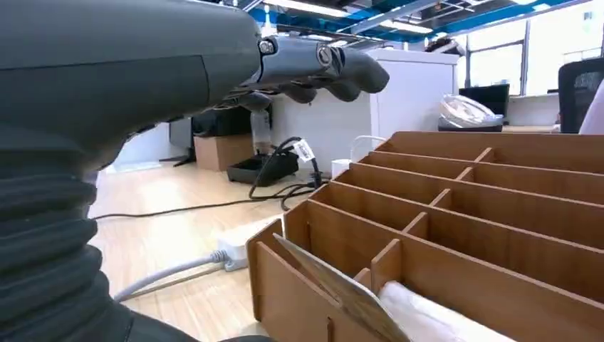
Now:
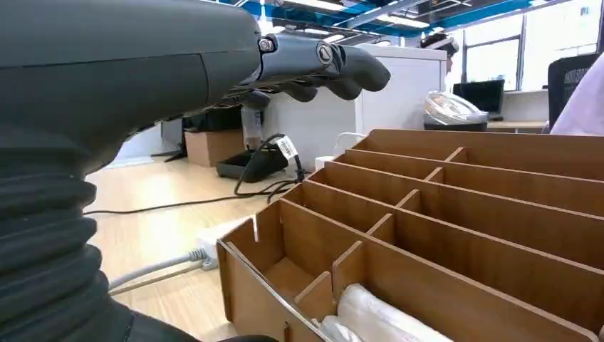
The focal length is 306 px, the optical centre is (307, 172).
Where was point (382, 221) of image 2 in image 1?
[417, 220]
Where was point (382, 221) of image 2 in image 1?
[418, 219]
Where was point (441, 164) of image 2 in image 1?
[471, 164]
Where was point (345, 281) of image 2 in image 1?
[383, 278]
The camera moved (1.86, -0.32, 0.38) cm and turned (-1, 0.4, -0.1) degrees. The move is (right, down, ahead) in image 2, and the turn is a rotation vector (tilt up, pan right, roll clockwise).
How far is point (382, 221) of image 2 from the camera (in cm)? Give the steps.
Same point in image 1: (417, 220)
Lens distortion: small
With the camera's turn undone = (417, 220) rotated by (1, -0.4, 0.1) degrees = (414, 215)
Disparity in x = 414 - 382 = 32 px
Pixels from centre = 414 - 307 = 107 px
Depth = (focal length × move right - pixels from centre × move ahead) / disparity = (306 × 1.86 - 107 × 0.38) / 32 = (569.16 - 40.66) / 32 = 528.5 / 32 = 16.5 cm
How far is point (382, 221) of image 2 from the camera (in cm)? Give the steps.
Same point in image 1: (418, 219)
Lens distortion: small
With the camera's turn undone = (418, 219) rotated by (1, -0.4, 0.1) degrees = (415, 214)
Disparity in x = 415 - 382 = 33 px
Pixels from centre = 415 - 307 = 108 px
Depth = (focal length × move right - pixels from centre × move ahead) / disparity = (306 × 1.86 - 108 × 0.38) / 33 = (569.16 - 41.04) / 33 = 528.12 / 33 = 16.0 cm
